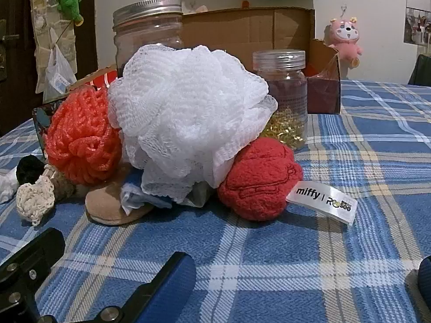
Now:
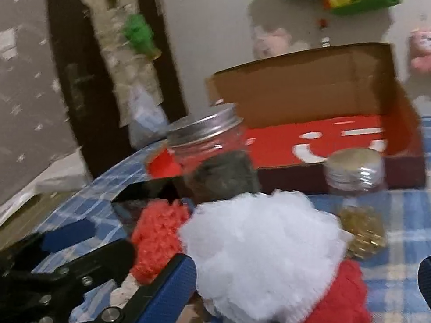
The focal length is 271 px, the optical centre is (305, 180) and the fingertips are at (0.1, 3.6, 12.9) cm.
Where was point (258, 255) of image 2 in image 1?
[195, 85]
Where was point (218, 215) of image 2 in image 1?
[158, 54]
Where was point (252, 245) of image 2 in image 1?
[190, 77]
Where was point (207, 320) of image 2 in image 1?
[123, 182]
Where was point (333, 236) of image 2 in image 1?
[263, 94]
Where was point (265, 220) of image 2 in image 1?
[204, 59]
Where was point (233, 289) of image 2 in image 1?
[164, 114]
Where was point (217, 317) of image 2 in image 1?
[137, 167]
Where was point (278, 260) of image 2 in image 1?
[214, 91]
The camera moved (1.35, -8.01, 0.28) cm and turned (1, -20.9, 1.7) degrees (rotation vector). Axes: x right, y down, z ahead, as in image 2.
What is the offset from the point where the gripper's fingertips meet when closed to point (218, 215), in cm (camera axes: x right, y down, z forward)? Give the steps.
Same point in image 1: (158, 54)
Lens distortion: too large to triangulate
Depth by eye ≈ 13.2 cm
Right of the camera ≈ -4.4 cm
Down from the camera ≈ 1.8 cm
From the fingertips = (right, down, depth) - fingertips = (-4.4, 1.8, 13.2) - (0.1, 3.6, 12.9) = (-4.5, -1.8, 0.3) cm
Between the fingers? maybe
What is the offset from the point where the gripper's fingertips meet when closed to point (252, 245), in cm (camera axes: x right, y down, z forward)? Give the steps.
Same point in image 1: (190, 77)
Lens distortion: too large to triangulate
Depth by eye ≈ 12.4 cm
Right of the camera = (x - centre x) · depth / focal length = (252 - 305) · 12.4 / 271 = -2.4 cm
Down from the camera = (y - centre y) · depth / focal length = (245 - 180) · 12.4 / 271 = 3.0 cm
From the fingertips = (right, down, depth) - fingertips = (-2.4, 3.0, 12.4) - (0.1, 3.6, 12.9) = (-2.5, -0.6, -0.5) cm
Between the fingers? maybe
